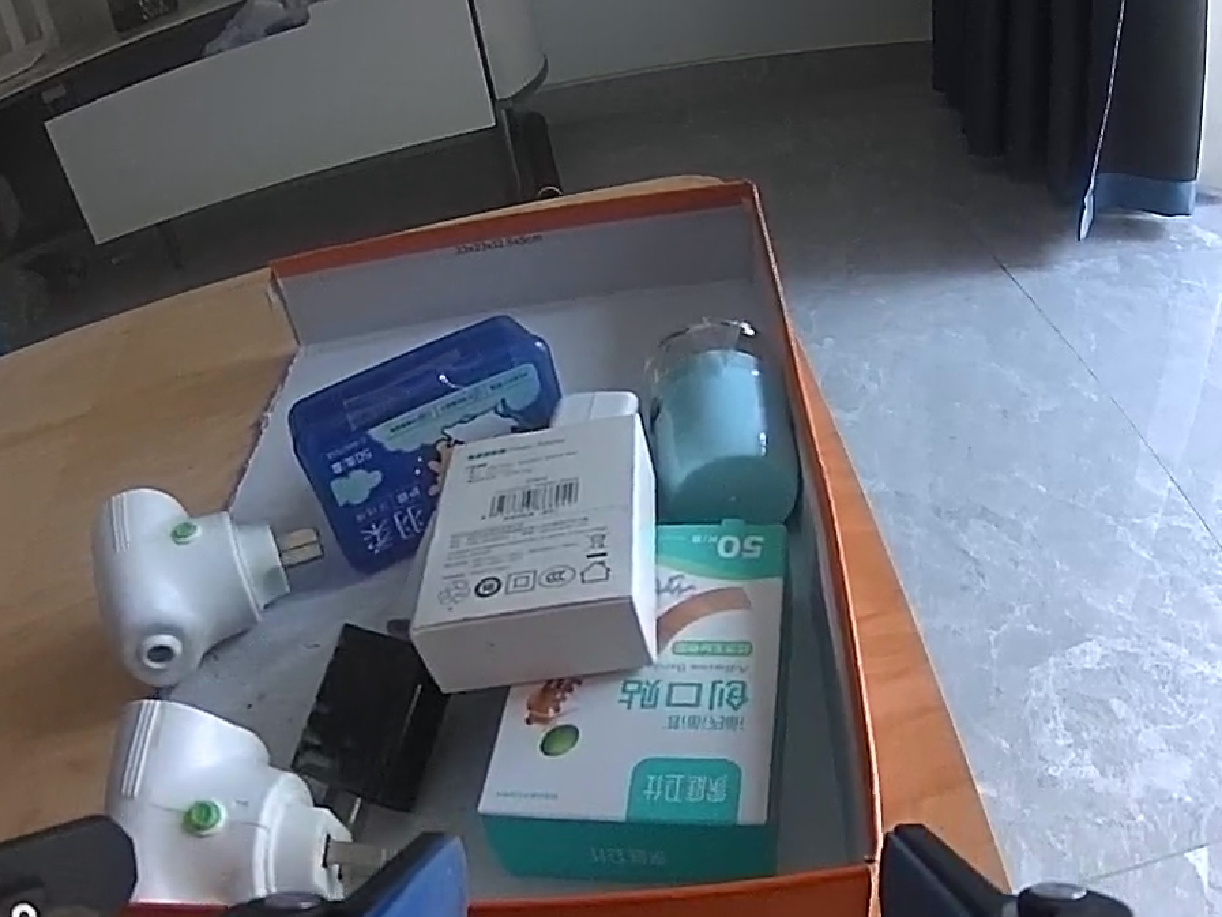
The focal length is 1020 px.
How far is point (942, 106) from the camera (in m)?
1.576
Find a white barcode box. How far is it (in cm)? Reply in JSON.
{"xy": [538, 563], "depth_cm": 26.3}
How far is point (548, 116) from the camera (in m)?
1.683
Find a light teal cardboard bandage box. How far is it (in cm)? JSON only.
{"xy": [636, 771], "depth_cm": 24.8}
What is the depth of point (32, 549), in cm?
40.7
